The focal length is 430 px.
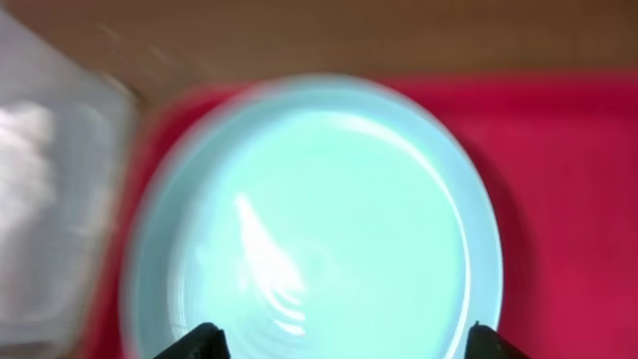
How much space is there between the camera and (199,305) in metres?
0.243

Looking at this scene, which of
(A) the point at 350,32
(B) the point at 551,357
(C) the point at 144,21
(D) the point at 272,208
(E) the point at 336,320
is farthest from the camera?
(C) the point at 144,21

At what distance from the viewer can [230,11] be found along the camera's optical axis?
0.328 meters

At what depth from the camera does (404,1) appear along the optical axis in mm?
272

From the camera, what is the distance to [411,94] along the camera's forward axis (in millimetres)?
242

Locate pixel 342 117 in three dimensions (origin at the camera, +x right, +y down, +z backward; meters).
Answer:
(0.014, -0.035, -0.240)

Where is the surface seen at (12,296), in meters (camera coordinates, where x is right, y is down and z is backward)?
(-0.210, 0.080, -0.301)

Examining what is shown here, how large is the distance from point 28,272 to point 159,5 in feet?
0.746

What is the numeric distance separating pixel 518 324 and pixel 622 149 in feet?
0.314

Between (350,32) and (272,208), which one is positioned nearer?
(272,208)

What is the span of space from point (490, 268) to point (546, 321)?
0.034m

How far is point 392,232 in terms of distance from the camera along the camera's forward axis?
0.218m

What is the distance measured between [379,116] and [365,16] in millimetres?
87

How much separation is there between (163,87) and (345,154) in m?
0.164

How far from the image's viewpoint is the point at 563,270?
18.5 centimetres

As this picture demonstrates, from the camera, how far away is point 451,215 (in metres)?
0.206

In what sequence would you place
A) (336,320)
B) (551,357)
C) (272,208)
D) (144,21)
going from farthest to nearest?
(144,21) → (272,208) → (336,320) → (551,357)

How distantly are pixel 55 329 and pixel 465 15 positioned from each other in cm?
32.3

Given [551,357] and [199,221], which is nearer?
[551,357]

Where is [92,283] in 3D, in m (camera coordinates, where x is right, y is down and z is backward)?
(-0.146, 0.067, -0.282)

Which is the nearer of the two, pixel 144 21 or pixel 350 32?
pixel 350 32

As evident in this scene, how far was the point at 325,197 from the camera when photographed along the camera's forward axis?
23.9 centimetres

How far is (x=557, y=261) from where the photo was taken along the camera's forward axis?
18.7 cm
